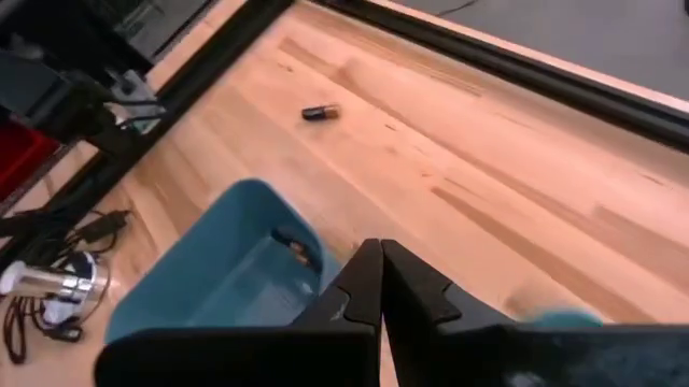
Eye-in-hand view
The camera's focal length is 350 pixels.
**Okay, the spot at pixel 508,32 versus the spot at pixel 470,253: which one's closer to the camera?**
The spot at pixel 470,253.

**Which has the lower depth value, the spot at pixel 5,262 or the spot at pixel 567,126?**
The spot at pixel 567,126.

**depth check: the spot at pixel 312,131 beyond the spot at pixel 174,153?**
No.

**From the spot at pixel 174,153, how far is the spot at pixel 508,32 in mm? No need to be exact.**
1473 mm.

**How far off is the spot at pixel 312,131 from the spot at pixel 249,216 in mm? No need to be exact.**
139 mm.

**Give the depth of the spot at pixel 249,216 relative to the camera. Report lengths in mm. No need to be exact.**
355 mm.

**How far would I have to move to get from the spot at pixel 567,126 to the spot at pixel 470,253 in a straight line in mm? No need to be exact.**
147 mm.

